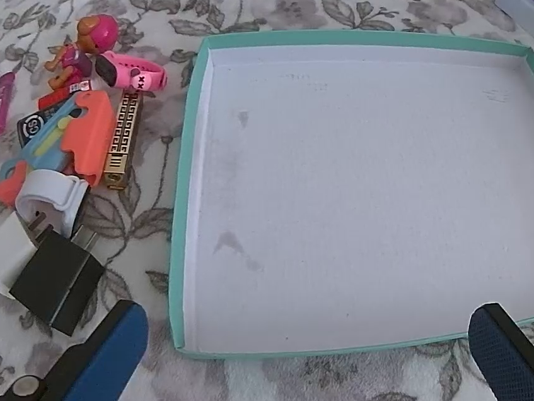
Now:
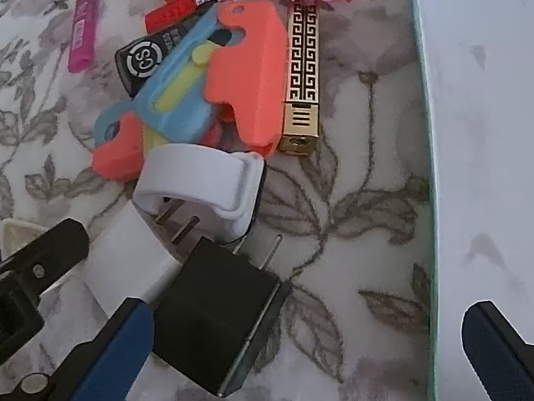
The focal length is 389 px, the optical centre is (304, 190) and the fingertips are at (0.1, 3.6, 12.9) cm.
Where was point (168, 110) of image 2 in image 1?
[40, 155]
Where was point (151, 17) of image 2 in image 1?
[42, 101]
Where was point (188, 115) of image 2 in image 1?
[51, 158]
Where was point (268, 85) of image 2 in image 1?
[95, 140]
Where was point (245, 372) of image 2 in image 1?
[72, 324]
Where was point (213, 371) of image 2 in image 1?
[45, 309]
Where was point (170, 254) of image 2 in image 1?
[32, 243]
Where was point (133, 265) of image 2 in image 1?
[9, 250]
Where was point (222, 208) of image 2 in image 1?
[57, 204]
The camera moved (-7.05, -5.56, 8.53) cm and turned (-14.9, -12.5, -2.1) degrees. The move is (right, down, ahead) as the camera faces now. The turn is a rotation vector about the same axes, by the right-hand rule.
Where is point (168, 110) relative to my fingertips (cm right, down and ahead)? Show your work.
Same point in image 1: (40, 155)
Lens distortion: significant, but it mostly cancels in the depth
With the camera's turn undone = (40, 155) rotated by (14.9, 12.5, 2.1) degrees = (142, 50)
Parallax in y = 50 − 110 = -60 px
Pixels from centre = 50 − 190 = -140 px
Depth = (focal length × move down − pixels from centre × move ahead) ÷ parallax = (389 × (-5.56) − (-140) × 8.53) ÷ (-60) = (-2162.84 − (-1194.2)) ÷ (-60) = -968.64 ÷ (-60) = 16.1 cm
Right of the camera ≈ -6.0 cm
Down from the camera ≈ -3.5 cm
Offset = (right, down, depth) − fingertips = (-6.0, -3.5, 16.1) − (0.1, 3.6, 12.9) = (-6.1, -7.1, 3.2) cm
If I closed now, would that point be between the fingertips? no
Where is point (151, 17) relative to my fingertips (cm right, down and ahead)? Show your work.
Same point in image 1: (42, 101)
Lens distortion: too large to triangulate
Estimated depth ≈ 19.4 cm
Right of the camera ≈ -8.8 cm
Down from the camera ≈ -9.8 cm
Offset = (right, down, depth) − fingertips = (-8.8, -9.8, 19.4) − (0.1, 3.6, 12.9) = (-8.9, -13.4, 6.5) cm
If I closed now, would that point be between the fingertips? no
